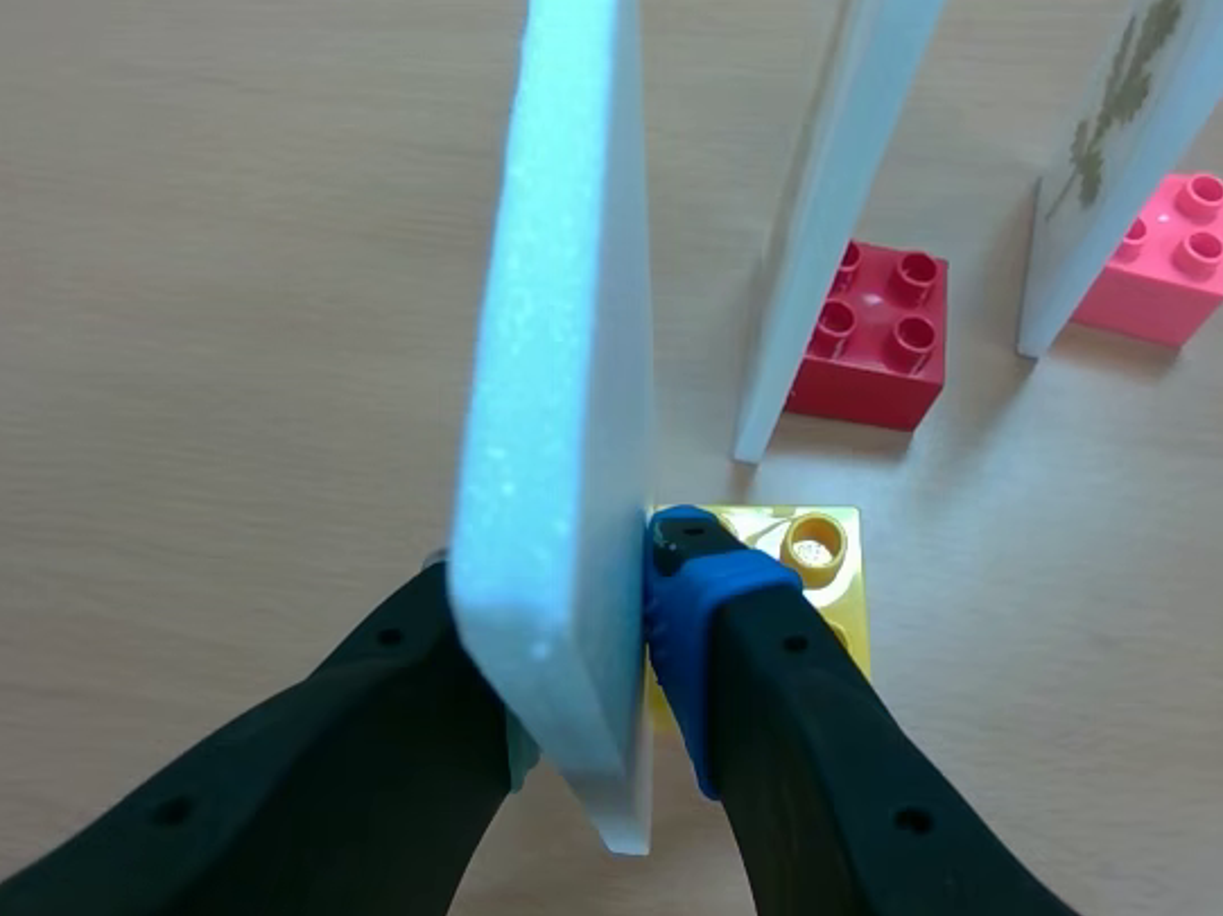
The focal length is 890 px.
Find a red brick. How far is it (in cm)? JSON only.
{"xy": [875, 329], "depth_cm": 18.2}
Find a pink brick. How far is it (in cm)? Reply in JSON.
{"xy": [1163, 261], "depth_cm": 19.1}
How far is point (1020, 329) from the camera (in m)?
0.206
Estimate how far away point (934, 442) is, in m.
0.198
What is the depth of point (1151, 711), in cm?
17.8
